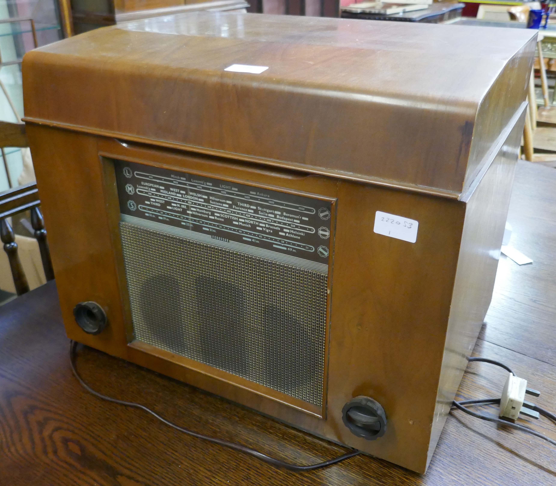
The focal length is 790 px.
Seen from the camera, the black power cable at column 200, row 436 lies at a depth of 0.914 m.
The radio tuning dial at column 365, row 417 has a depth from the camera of 0.832 m.
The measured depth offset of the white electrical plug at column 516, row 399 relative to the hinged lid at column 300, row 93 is 0.174 m.
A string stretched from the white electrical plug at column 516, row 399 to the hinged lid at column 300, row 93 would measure 0.454 m.
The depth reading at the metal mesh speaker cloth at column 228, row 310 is 0.908 m.
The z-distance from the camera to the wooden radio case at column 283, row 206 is 0.814 m.
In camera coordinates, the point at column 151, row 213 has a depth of 0.914 m.
